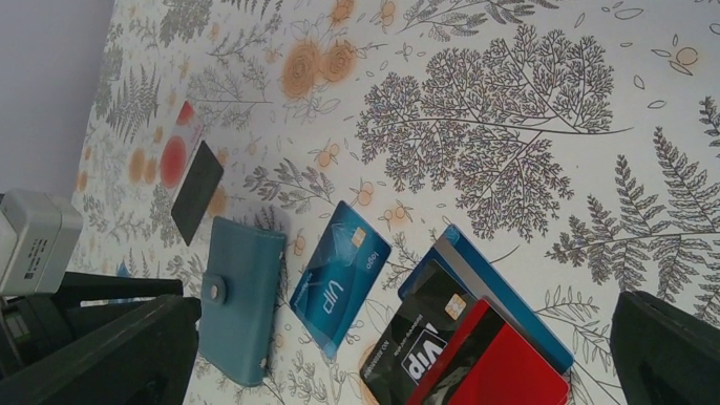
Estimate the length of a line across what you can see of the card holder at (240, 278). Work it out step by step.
Physical size ≈ 10.9 cm
Edges: (226, 376), (248, 226)
Apparent size = √((248 − 226)² + (376 − 226)²) = 152 px
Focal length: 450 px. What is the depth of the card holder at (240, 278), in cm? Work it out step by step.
Depth = focal length × physical size / apparent size = 450 × 10.9 / 152 = 32.3 cm
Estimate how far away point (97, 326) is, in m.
0.231
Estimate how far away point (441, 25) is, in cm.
26.1
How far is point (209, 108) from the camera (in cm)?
42.2
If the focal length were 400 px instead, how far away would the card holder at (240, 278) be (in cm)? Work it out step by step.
Depth = focal length × physical size / apparent size = 400 × 10.9 / 152 = 28.7 cm
